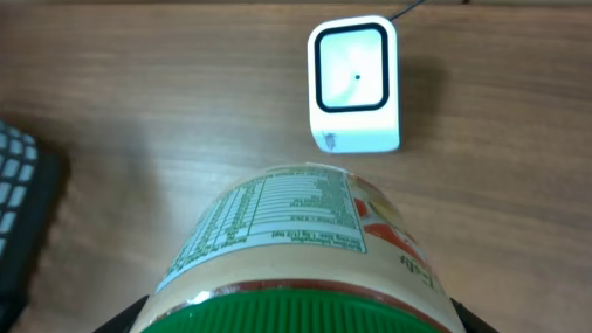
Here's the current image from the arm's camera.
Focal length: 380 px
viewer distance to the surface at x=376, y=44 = 367 millimeters
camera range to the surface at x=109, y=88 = 576 millimeters
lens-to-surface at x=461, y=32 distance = 433 millimeters
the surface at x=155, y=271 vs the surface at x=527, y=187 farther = the surface at x=155, y=271
